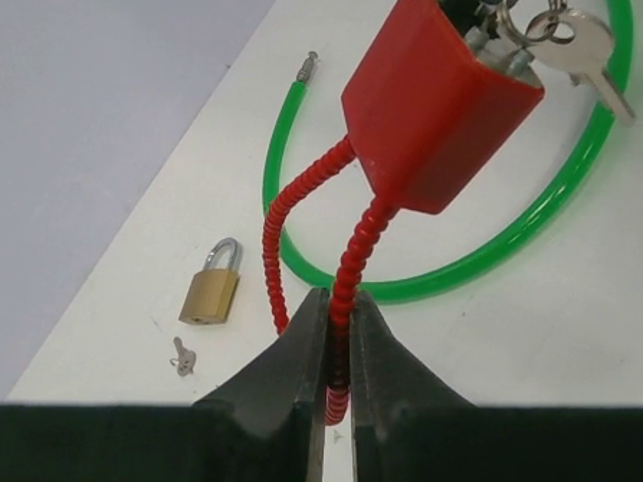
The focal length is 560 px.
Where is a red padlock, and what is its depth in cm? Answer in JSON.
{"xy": [430, 111], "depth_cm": 8.6}
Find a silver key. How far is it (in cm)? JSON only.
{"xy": [184, 360], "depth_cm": 42.3}
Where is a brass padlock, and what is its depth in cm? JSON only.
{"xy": [207, 305], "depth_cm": 41.9}
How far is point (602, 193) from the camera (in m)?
0.269
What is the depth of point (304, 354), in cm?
9.8
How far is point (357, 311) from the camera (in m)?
0.123
